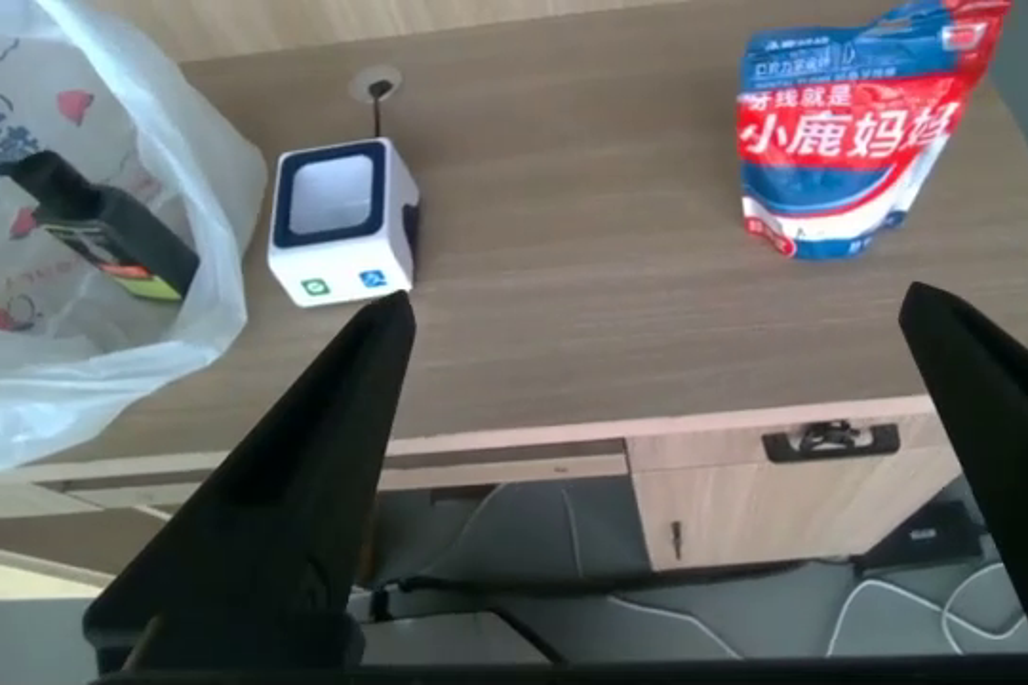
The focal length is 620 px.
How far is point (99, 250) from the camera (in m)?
0.457
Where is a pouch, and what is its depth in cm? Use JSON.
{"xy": [848, 124], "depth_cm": 39.5}
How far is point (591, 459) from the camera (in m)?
0.526
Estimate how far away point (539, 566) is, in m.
1.070
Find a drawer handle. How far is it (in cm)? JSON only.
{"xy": [832, 442], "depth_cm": 47.7}
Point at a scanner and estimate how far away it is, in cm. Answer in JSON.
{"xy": [339, 225], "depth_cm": 46.3}
